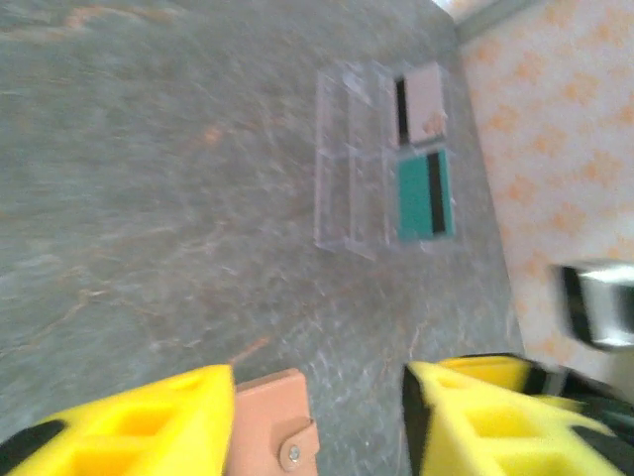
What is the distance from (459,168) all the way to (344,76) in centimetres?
27.4

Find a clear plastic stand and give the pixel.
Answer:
(347, 164)

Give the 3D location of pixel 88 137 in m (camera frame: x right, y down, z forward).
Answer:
(-0.144, -0.065, 0.248)

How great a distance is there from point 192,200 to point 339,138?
19.9cm

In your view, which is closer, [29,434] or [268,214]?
[29,434]

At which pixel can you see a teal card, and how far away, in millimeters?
(426, 193), 380 millimeters

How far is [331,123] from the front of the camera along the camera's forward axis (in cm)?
42.2

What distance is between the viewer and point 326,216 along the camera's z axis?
38.8 cm

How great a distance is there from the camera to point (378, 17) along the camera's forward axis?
1.785ft

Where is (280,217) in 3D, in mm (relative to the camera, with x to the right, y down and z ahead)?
(-28, -19, 347)

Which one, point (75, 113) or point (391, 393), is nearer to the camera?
point (75, 113)

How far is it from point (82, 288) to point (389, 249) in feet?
1.04

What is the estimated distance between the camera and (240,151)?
330mm

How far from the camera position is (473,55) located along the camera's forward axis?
78.4 centimetres

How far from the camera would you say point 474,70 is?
30.82 inches

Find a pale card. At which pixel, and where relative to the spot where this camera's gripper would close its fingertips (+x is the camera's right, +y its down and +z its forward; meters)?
[421, 104], offset (0.113, -0.174, 0.311)

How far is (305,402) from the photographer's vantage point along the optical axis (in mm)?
301

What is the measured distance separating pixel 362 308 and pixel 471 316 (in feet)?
0.79

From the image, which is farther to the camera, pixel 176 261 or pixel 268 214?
pixel 268 214

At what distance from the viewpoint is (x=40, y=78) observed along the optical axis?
0.773 ft
